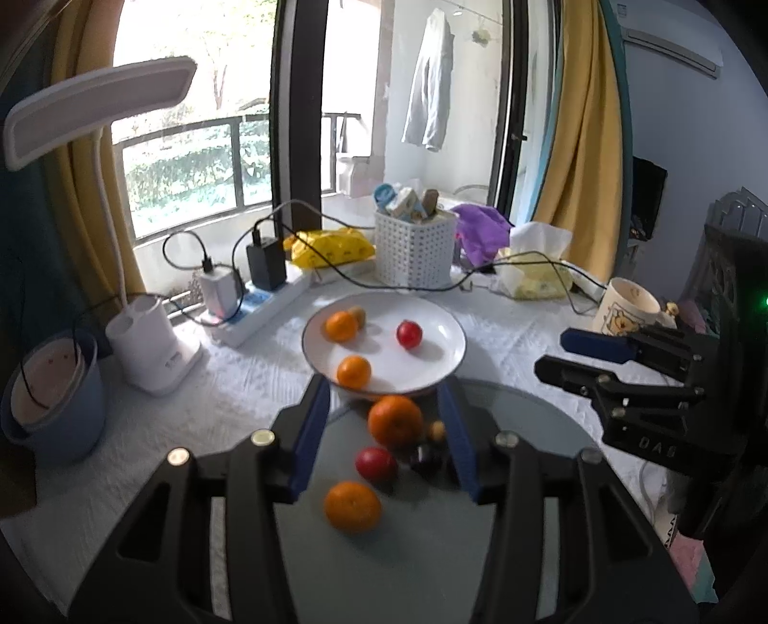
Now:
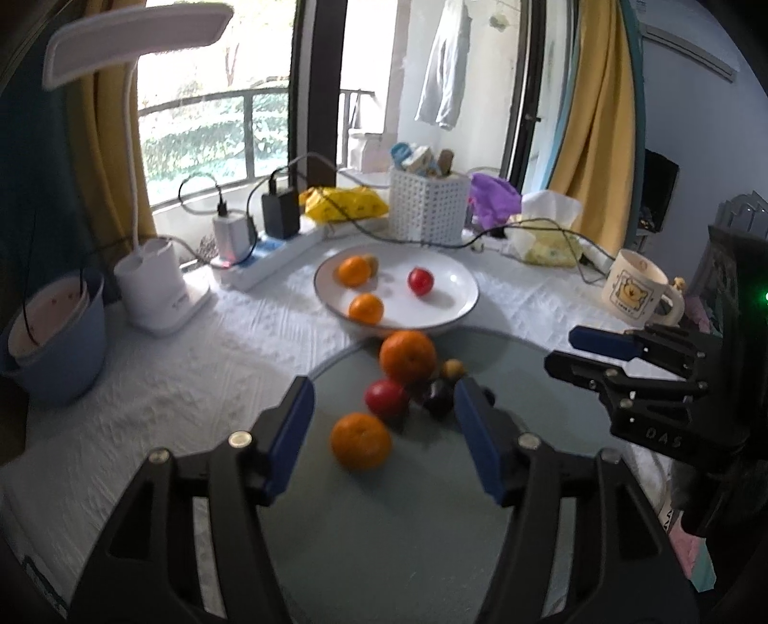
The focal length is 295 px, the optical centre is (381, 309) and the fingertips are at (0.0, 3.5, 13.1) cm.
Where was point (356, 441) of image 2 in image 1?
[347, 509]
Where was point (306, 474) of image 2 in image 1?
[305, 535]
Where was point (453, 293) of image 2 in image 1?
[441, 344]
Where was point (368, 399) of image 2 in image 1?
[359, 466]
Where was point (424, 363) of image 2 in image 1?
[411, 427]
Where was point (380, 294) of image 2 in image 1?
[368, 351]
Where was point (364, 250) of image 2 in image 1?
[351, 302]
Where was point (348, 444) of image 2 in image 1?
[341, 512]
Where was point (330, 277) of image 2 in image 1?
[318, 333]
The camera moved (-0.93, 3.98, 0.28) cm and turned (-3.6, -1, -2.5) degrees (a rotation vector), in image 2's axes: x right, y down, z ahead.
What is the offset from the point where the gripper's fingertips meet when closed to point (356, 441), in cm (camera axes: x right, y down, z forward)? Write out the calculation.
Match in image 1: (347, 509)
Lens distortion: too large to triangulate
Depth by eye ≈ 16.3 cm
Right of the camera ≈ -1.5 cm
Down from the camera ≈ 7.8 cm
Offset = (right, down, depth) - fingertips = (-1.5, 7.8, 16.3) - (0.0, 3.5, 13.1) = (-1.5, 4.3, 3.2) cm
Is that point where the fingertips would close? no
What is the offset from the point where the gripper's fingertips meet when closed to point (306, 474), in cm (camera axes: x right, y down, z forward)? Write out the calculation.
Match in image 1: (305, 535)
Lens distortion: too large to triangulate
Depth by eye ≈ 16.9 cm
Right of the camera ≈ -5.0 cm
Down from the camera ≈ 10.9 cm
Offset = (right, down, depth) - fingertips = (-5.0, 10.9, 16.9) - (0.0, 3.5, 13.1) = (-5.0, 7.4, 3.8) cm
Is that point where the fingertips would close? no
